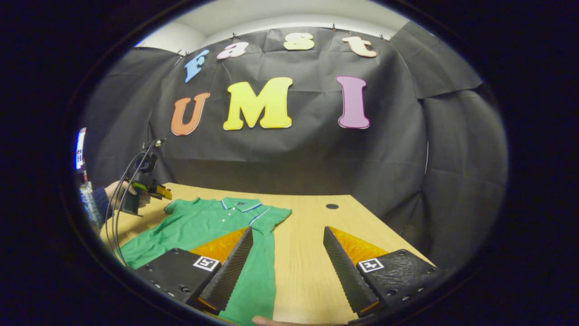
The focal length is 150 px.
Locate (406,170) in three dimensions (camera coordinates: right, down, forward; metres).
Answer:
(0.576, 0.020, 0.545)

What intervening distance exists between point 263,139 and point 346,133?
1.247ft

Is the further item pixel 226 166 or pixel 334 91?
pixel 226 166

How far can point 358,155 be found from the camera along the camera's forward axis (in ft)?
2.04

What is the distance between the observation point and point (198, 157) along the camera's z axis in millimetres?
680

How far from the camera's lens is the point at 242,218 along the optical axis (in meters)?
0.44

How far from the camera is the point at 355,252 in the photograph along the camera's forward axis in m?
0.09

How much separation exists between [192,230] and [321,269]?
1.246ft

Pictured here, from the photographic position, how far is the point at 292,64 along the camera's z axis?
2.056 feet

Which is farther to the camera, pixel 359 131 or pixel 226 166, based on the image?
pixel 226 166

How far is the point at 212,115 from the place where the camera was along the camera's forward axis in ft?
2.20

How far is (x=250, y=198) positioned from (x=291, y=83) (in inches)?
26.55

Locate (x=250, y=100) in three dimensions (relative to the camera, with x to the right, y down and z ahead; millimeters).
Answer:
(-201, -383, 645)

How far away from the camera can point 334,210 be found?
0.53 m

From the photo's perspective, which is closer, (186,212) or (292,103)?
(186,212)

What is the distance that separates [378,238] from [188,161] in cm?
96.3

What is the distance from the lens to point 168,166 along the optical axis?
0.71m

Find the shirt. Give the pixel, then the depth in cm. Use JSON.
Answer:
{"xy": [203, 222], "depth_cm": 38.4}
